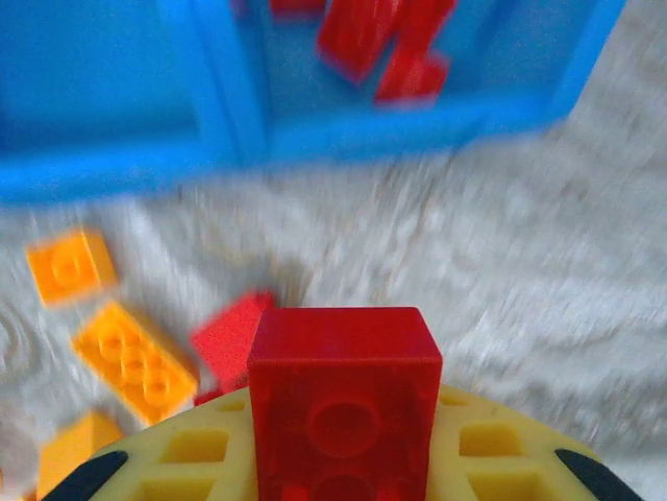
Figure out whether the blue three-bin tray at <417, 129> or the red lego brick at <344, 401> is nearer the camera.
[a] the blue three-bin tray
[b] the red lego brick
b
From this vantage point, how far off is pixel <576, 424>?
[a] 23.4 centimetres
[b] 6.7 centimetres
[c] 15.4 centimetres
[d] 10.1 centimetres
a
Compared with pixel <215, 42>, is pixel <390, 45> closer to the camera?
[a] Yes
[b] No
b
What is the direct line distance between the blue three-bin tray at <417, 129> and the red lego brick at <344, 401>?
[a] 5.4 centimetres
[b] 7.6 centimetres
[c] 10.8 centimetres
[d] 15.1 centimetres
d
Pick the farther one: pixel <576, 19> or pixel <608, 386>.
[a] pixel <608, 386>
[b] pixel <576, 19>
a
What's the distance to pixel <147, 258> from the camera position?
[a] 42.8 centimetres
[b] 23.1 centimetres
b
